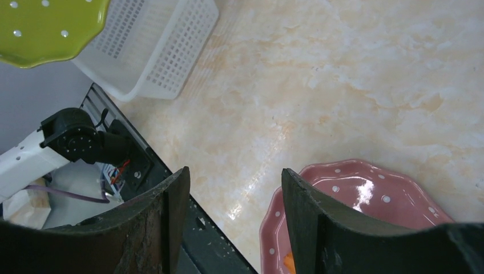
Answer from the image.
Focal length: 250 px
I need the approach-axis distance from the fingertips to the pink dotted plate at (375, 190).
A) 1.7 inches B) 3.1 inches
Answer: A
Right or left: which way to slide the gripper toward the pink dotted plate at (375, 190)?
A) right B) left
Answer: A
